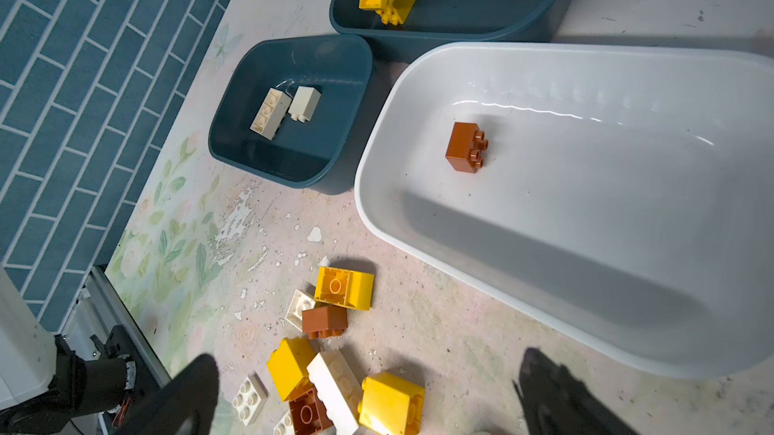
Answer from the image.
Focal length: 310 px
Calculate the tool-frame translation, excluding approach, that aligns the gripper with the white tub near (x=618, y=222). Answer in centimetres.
Right by 18.1 cm; down by 2.8 cm

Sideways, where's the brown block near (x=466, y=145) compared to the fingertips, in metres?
Right by 0.090 m

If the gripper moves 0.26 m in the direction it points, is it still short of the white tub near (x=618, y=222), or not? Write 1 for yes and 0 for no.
0

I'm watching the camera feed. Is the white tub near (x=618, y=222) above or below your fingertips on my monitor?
Above

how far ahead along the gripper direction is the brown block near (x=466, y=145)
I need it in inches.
7.2 in

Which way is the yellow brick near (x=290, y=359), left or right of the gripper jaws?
Left

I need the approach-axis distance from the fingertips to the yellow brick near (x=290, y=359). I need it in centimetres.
13.2 cm

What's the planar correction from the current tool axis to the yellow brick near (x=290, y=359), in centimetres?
Left by 6.6 cm; down by 17.5 cm

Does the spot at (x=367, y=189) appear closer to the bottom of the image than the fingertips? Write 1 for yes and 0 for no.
0

